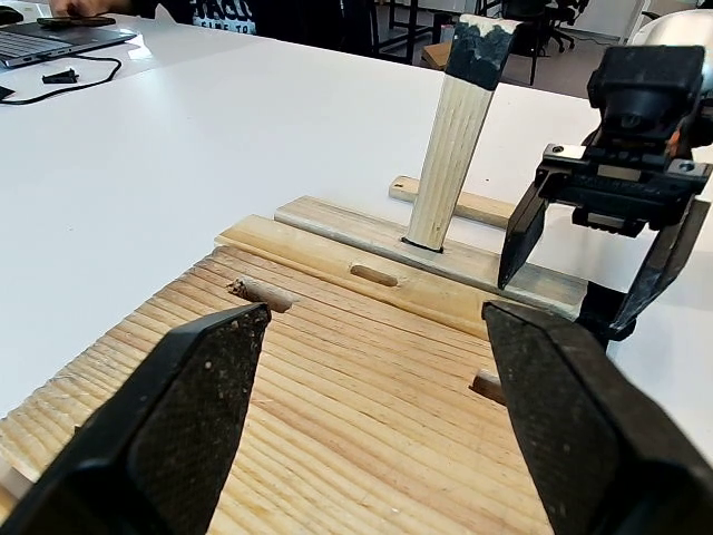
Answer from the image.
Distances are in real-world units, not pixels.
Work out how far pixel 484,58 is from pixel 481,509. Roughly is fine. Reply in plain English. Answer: The segment joining pixel 484,58 and pixel 481,509 has a length of 0.21 m.
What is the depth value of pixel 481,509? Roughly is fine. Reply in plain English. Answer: From where the picture was taken, pixel 481,509 is about 0.13 m away.
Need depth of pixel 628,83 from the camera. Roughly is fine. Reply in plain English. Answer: Along the camera's viewing axis, pixel 628,83 is 0.16 m out.
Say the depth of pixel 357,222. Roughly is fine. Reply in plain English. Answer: Relative to the camera, pixel 357,222 sits at a depth of 0.27 m.
